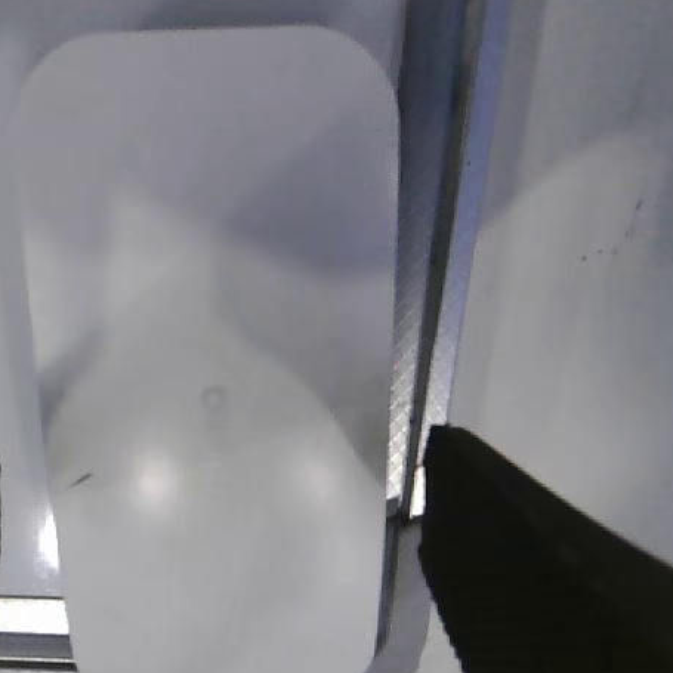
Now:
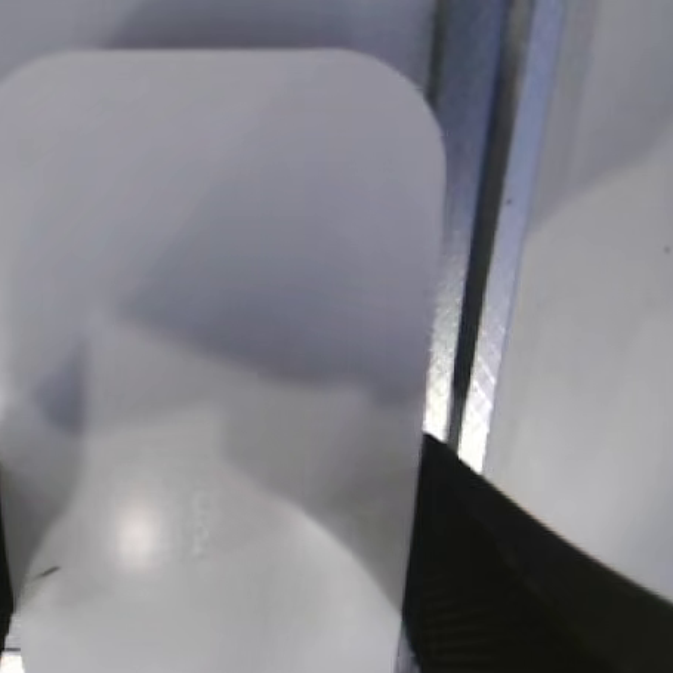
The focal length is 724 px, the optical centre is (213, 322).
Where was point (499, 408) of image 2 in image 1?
[456, 390]
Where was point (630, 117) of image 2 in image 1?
[567, 125]
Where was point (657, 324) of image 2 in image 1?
[596, 314]
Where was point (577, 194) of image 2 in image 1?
[523, 192]
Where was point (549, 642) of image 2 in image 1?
on the gripper
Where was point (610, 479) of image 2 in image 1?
[557, 462]
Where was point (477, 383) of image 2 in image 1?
[435, 360]
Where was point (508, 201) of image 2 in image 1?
[461, 194]
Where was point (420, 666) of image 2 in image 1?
on the gripper
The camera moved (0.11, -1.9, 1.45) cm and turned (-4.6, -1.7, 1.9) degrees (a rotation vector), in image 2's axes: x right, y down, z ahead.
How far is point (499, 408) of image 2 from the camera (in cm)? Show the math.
Same point in image 1: (456, 390)
Lens distortion: small
Corrected for the turn = (456, 390) rotated by (4.6, 1.7, -1.9) degrees = (480, 324)
Disparity in y = 324 - 408 = -84 px
Pixels from centre = 324 - 322 = 2 px
Depth = (focal length × move down - pixels from centre × move ahead) / disparity = (724 × (-1.9) - 2 × 1.45) / (-84) = (-1375.6 - 2.9) / (-84) = -1378.5 / (-84) = 16.4 cm
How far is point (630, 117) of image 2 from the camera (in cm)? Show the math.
Same point in image 1: (567, 125)
Lens distortion: small
Corrected for the turn = (567, 125) rotated by (4.6, 1.7, -1.9) degrees = (596, 45)
Disparity in y = 45 - 117 = -72 px
Pixels from centre = 45 - 322 = -277 px
Depth = (focal length × move down - pixels from centre × move ahead) / disparity = (724 × (-1.9) - (-277) × 1.45) / (-72) = (-1375.6 - (-401.65)) / (-72) = -973.95 / (-72) = 13.5 cm
